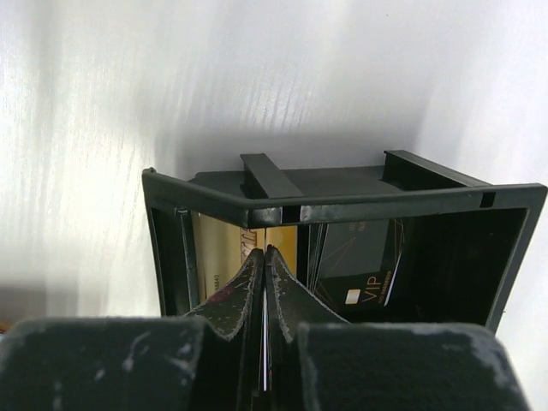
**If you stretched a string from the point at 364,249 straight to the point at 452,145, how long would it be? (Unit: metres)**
0.095

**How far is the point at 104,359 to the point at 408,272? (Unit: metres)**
0.234

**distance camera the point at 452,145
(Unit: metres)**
0.226

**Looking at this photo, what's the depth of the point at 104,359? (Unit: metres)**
0.031

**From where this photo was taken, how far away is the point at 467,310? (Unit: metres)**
0.194

